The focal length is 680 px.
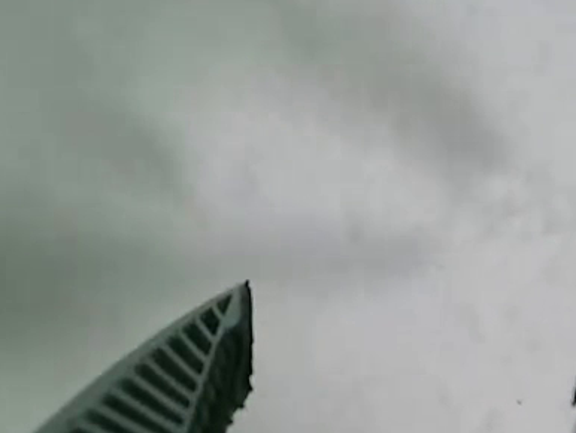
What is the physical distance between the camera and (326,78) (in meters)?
0.114

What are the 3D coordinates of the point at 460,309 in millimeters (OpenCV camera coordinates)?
(37, 20, 148)

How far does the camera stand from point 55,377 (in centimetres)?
16.5

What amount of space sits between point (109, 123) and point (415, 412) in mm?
101

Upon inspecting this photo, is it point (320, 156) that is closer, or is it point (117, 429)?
point (117, 429)

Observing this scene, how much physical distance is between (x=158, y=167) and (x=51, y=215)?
0.089 ft

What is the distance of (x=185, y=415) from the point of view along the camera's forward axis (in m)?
0.097

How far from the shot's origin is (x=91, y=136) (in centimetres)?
12.7

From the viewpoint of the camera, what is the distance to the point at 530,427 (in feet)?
0.575

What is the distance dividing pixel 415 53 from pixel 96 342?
97 millimetres

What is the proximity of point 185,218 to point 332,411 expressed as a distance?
0.065 metres

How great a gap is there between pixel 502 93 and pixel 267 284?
0.194 ft

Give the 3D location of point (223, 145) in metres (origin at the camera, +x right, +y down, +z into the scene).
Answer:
(-0.012, -0.013, 0.123)

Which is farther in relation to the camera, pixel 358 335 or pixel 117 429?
pixel 358 335

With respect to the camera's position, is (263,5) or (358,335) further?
(358,335)

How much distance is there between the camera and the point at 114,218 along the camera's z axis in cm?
13.7

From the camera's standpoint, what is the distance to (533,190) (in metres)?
0.130

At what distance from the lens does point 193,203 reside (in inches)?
5.16

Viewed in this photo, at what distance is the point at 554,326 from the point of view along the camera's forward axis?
152 mm

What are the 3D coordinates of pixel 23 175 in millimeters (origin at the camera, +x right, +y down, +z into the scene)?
(-52, -8, 133)
